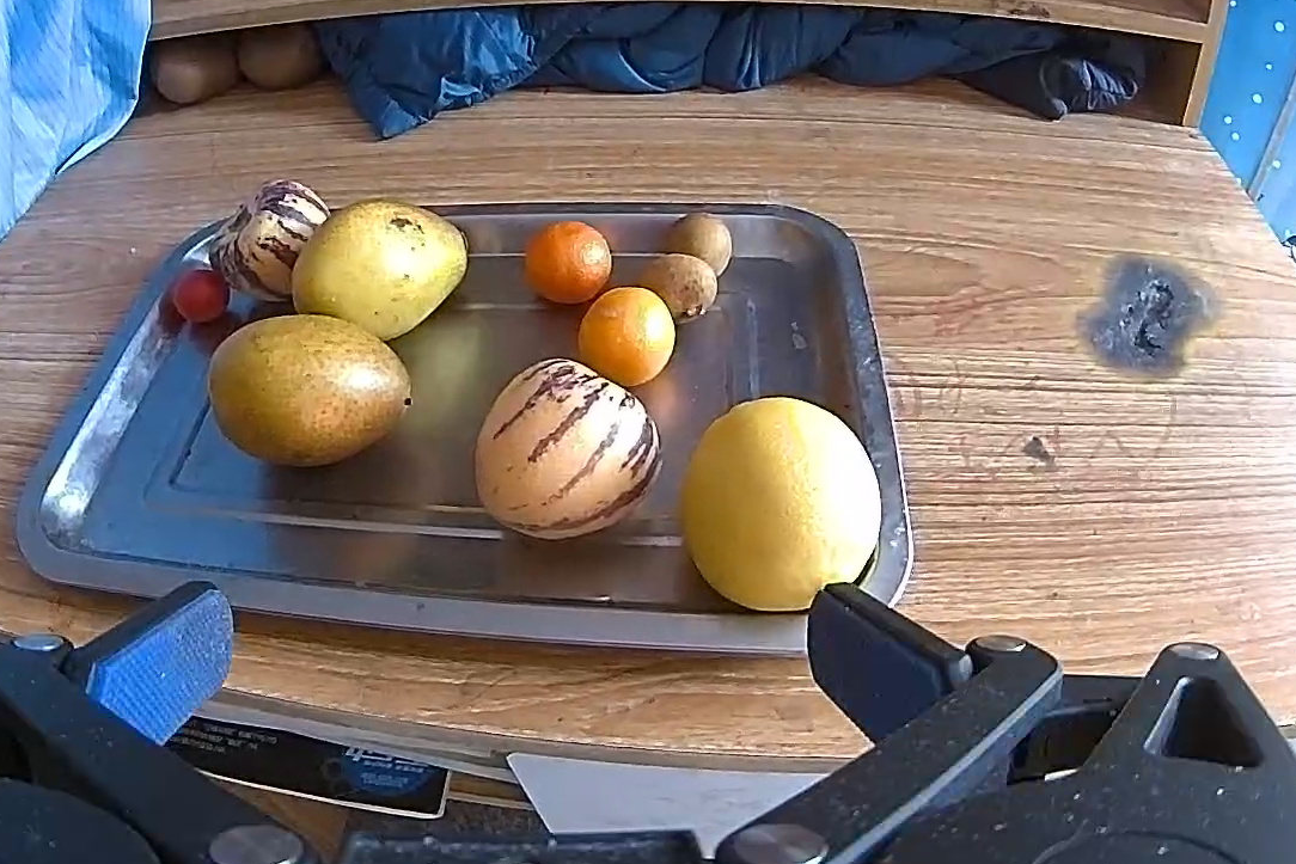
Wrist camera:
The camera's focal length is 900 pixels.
Figure out whether the orange at pixel x=625, y=336 or the striped melon at pixel x=566, y=445 is nearer the camera. Use a full sentence. Answer: Of the striped melon at pixel x=566, y=445 and the orange at pixel x=625, y=336, the one in front from the camera's view is the striped melon.
would the striped melon at pixel x=566, y=445 be more than 10 cm across
Answer yes or no. Answer: No
Say the depth of the cherry tomato. Use a full sentence. Answer: From where the picture was taken, the cherry tomato is about 36.2 cm away.
The tray is how far from the camera? Tell me briefly. Answer: The tray sits 30.5 cm from the camera.
